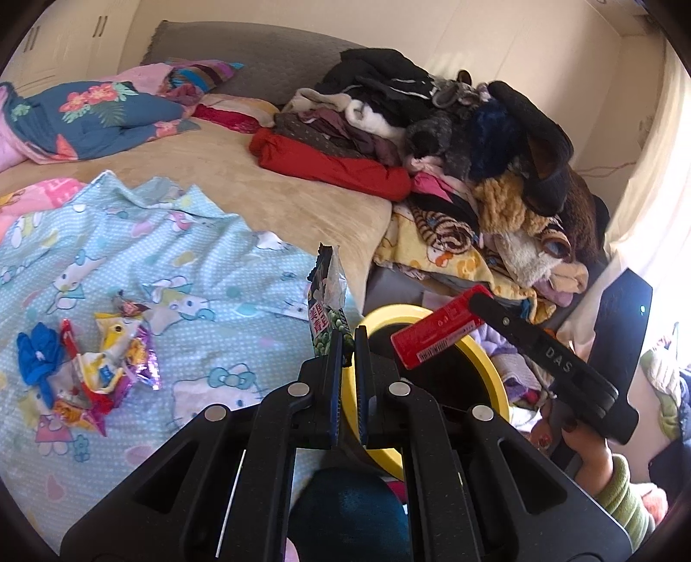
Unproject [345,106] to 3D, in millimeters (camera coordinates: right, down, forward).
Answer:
(2, -597, 805)

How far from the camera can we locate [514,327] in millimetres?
161

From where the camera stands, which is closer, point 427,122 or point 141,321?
point 141,321

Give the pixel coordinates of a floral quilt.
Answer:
(87, 116)

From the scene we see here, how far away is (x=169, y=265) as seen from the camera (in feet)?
1.024

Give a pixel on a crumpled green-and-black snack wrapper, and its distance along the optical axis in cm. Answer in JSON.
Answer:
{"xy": [328, 298], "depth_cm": 13.4}

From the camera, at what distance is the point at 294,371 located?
279 millimetres

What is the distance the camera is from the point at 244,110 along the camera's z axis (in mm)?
1044

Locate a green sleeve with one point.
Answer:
(622, 488)

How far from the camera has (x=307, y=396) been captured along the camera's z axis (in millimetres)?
75

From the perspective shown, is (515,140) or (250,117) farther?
(250,117)

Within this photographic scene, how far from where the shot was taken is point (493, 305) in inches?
7.26

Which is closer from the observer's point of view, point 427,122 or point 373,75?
point 427,122

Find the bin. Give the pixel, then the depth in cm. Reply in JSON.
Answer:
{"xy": [492, 372], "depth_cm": 36.5}

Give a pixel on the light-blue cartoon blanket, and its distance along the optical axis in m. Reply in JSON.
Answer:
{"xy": [173, 259], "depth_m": 0.322}

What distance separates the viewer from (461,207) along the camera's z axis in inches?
32.79

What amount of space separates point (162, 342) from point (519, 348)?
1.079ft

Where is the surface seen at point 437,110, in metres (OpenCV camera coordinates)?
(0.344, -0.614, 0.809)

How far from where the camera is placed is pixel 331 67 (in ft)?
3.619

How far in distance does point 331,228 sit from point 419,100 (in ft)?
2.163

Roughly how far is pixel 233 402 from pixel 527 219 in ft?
3.007

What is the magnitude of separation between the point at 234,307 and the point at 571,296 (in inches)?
44.02

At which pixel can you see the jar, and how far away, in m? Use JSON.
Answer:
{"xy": [431, 334], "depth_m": 0.213}
